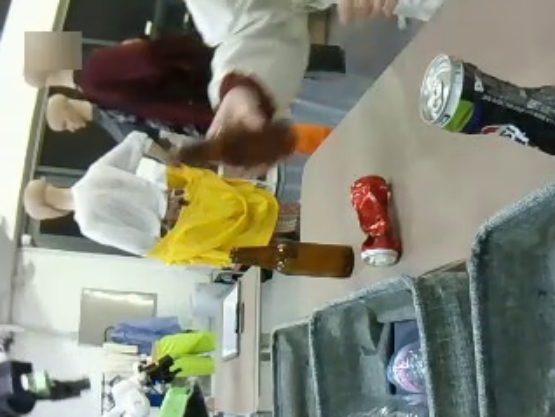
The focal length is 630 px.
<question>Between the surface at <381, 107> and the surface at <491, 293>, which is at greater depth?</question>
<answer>the surface at <381, 107></answer>
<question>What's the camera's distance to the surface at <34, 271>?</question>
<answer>570.5 cm</answer>
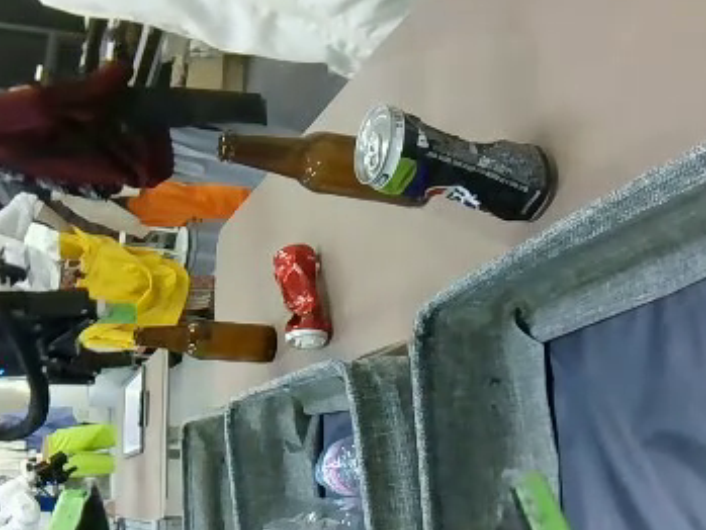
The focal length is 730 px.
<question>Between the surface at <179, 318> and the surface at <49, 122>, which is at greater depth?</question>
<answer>the surface at <179, 318></answer>
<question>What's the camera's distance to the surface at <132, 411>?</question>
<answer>277.4 cm</answer>
